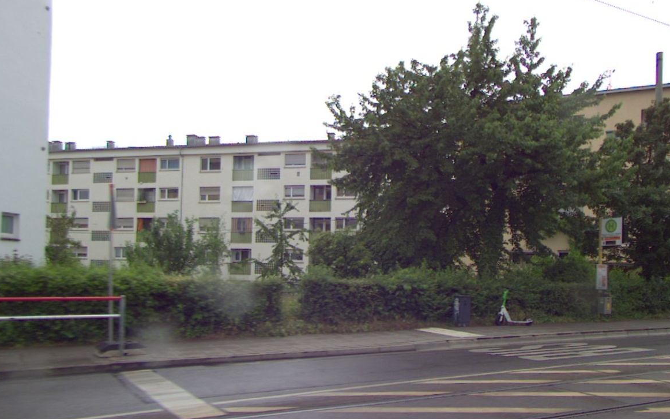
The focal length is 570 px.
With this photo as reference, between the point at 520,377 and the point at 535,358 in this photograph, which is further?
the point at 535,358

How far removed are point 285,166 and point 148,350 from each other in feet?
138

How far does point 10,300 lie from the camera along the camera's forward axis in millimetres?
10843

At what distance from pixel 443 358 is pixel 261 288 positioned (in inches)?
209

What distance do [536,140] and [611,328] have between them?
234 inches

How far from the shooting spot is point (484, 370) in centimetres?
865

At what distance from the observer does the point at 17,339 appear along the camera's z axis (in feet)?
34.6

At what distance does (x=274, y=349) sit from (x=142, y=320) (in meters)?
3.31

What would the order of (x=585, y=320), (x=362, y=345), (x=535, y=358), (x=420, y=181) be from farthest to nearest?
1. (x=420, y=181)
2. (x=585, y=320)
3. (x=362, y=345)
4. (x=535, y=358)

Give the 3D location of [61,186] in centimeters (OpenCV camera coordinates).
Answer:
(-2805, -221, 5791)

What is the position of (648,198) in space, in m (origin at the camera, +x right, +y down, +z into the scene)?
(12.36, -0.37, 22.87)

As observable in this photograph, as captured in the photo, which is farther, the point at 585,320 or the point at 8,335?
the point at 585,320

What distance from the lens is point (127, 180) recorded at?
55185 mm

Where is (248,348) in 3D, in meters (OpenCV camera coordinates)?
(-1.66, 2.57, 10.72)

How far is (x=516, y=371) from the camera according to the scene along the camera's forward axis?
8557 mm

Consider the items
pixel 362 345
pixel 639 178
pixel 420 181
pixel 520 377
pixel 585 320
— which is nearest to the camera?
pixel 520 377

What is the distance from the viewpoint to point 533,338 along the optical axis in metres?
14.5

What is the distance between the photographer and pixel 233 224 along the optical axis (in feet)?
172

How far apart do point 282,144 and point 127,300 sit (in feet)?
132

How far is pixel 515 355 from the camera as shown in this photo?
10778 mm

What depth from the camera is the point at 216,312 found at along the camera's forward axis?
513 inches

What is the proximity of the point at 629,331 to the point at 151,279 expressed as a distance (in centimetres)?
1314

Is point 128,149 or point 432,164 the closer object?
point 432,164
